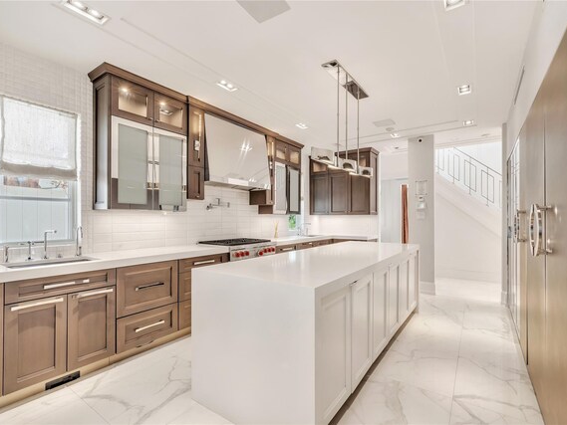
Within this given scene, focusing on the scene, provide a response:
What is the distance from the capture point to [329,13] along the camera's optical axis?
2067 mm

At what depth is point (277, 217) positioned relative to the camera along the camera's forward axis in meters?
5.61

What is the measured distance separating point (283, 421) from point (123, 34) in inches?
114

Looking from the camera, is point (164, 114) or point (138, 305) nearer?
point (138, 305)

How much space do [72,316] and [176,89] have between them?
242cm

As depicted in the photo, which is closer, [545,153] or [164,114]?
[545,153]

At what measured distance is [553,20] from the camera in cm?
153

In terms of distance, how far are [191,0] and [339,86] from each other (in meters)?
1.71

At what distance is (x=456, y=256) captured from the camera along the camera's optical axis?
602 centimetres

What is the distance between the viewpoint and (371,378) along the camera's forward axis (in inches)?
90.3

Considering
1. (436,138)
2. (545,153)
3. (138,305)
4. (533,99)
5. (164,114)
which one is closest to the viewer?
(545,153)

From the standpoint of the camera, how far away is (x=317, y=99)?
357 cm

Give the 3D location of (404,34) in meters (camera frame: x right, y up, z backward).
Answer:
(0.93, 1.38, -2.28)

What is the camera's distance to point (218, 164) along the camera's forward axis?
3.91m

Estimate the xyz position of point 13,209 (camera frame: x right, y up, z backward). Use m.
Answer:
(-2.27, 0.03, -2.62)

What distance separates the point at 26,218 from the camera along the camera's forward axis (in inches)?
106

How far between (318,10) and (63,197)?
277 centimetres

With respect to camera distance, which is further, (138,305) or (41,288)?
(138,305)

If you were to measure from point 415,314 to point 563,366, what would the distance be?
264cm

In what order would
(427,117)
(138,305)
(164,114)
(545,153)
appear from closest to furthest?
(545,153), (138,305), (164,114), (427,117)

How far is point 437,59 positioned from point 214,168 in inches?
106

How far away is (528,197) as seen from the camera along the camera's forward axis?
7.15ft

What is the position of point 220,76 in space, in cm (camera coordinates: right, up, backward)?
(-63, 138, -305)
